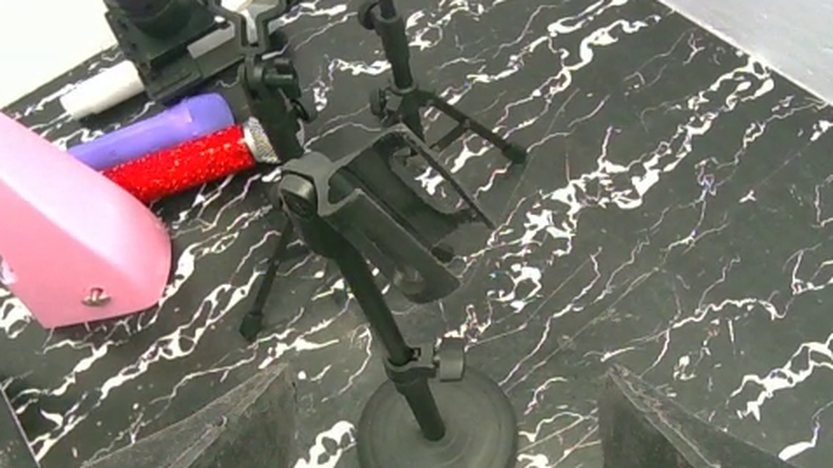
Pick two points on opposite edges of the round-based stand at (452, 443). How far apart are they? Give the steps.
Real size: about 11.2 cm
Endpoints: (358, 458), (517, 434)
Apparent size = sqrt((517 - 358)^2 + (458 - 434)^2) = 161 px
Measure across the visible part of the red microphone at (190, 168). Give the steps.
Real size: about 4.0 cm
Endpoints: (183, 141), (196, 185)
Apparent size = sqrt((196 - 183)^2 + (185 - 141)^2) = 46 px
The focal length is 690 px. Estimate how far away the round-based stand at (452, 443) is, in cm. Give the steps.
Depth = focal length * real size / apparent size = 690 * 11.2 / 161 = 48.0 cm
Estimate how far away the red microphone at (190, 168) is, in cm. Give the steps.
Depth = focal length * real size / apparent size = 690 * 4.0 / 46 = 60.0 cm
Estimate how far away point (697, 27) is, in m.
0.674
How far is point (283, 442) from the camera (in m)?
0.141
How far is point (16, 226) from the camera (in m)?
0.479
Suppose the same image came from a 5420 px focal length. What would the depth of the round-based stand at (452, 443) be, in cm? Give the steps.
Depth = focal length * real size / apparent size = 5420 * 11.2 / 161 = 377.0 cm
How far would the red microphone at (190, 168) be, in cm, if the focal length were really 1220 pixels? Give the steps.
Depth = focal length * real size / apparent size = 1220 * 4.0 / 46 = 106.1 cm
